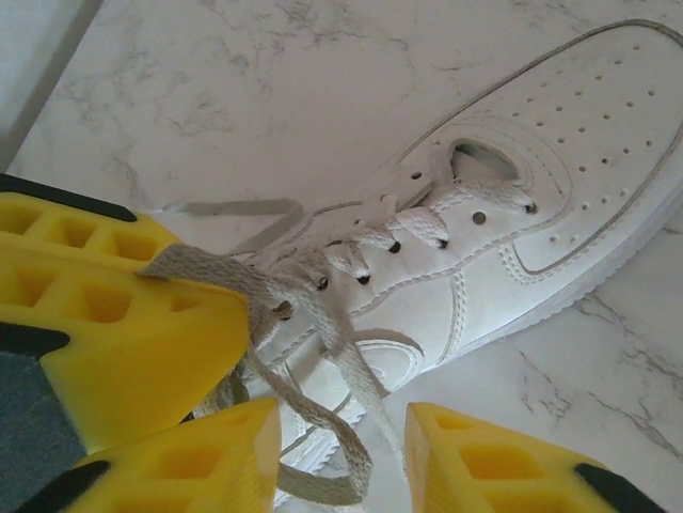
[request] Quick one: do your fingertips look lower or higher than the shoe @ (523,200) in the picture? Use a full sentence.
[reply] The fingertips are lower in the picture.
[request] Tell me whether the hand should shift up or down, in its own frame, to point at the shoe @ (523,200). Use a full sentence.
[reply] For pointing at the shoe @ (523,200), the required vertical shift in gripper coordinates is up.
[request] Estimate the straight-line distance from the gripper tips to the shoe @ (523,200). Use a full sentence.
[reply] The separation between the fingertips and the shoe @ (523,200) measures 7.7cm.
